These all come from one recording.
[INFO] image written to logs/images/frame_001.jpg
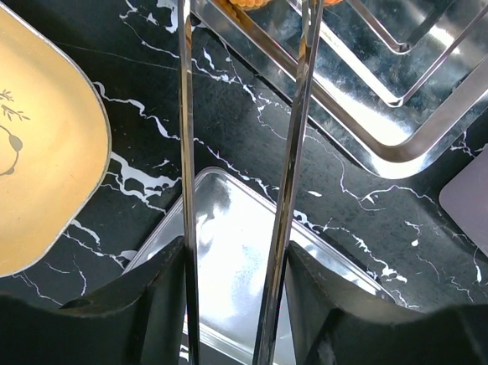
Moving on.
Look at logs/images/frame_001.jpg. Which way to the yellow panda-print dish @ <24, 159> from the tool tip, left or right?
Left.
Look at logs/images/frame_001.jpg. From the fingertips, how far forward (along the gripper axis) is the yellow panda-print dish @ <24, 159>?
Approximately 0.065 m.
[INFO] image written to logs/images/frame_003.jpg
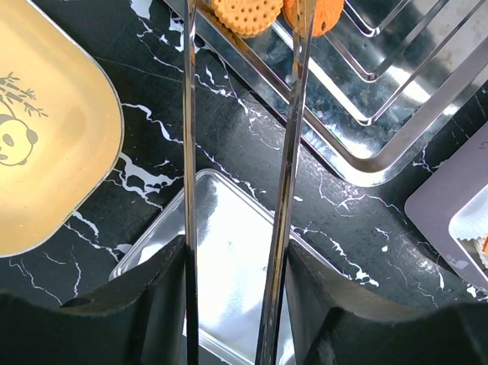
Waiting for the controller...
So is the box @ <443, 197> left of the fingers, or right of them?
Right.
